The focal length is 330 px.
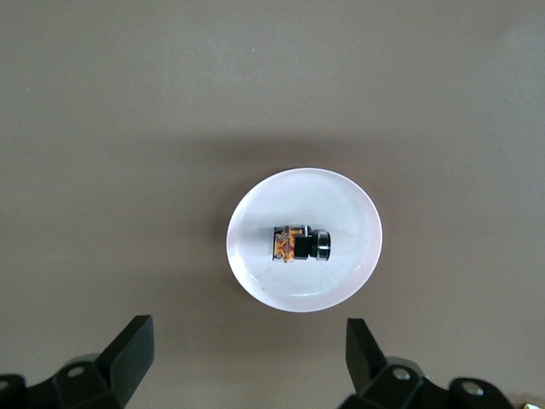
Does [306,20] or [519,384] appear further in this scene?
[519,384]

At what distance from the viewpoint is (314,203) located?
0.390 m

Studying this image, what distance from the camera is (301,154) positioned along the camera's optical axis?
14.76 inches

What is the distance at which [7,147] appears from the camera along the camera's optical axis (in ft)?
1.182

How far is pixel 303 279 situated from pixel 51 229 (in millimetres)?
312

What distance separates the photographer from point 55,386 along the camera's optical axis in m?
0.100

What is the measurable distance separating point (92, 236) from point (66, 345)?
0.167 metres

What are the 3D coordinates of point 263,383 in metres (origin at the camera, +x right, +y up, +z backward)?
(-0.016, -0.252, -0.466)

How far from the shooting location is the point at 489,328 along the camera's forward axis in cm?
45.3

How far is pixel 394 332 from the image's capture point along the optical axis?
0.449 meters

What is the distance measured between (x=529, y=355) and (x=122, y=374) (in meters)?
0.568

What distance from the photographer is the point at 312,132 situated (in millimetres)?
368

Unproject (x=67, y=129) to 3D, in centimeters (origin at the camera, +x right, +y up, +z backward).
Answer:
(-22.7, 8.3, -35.8)

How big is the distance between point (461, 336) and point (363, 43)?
1.331ft

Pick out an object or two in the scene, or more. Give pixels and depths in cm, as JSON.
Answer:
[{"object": "plate", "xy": [265, 290], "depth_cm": 41.7}]

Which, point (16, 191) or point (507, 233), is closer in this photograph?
point (16, 191)

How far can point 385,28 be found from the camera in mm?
340

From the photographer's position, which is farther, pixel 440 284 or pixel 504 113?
pixel 440 284
